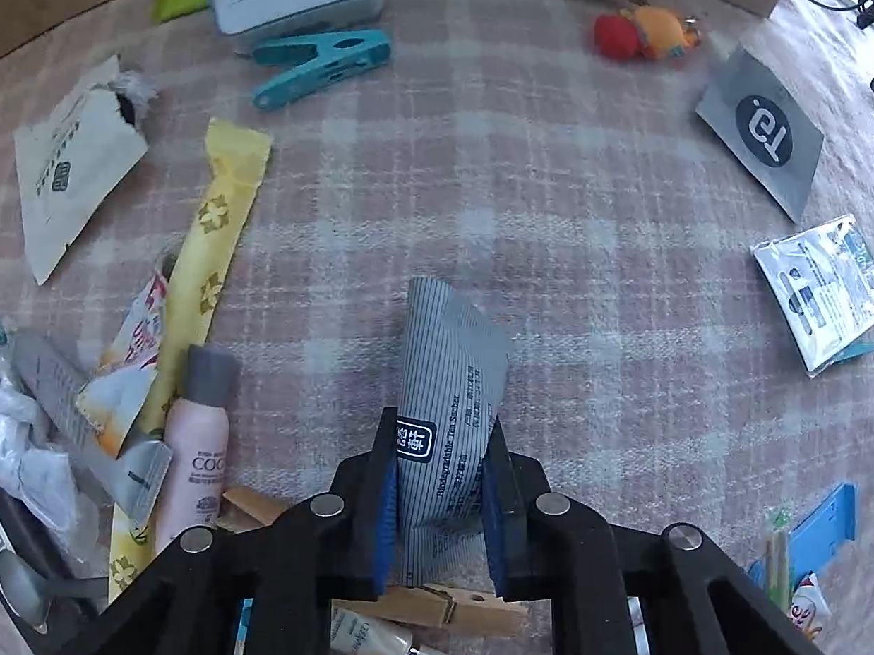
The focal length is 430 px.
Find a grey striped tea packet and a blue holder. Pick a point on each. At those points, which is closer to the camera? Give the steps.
Grey striped tea packet: pixel (454, 353), depth: about 10.2 cm
Blue holder: pixel (325, 60), depth: about 13.4 cm
Depths: 10.2 < 13.4
Answer: grey striped tea packet
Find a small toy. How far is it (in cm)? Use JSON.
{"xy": [646, 31], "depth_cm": 14.4}
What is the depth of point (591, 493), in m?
0.126
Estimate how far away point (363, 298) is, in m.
0.132
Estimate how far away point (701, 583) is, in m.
0.052
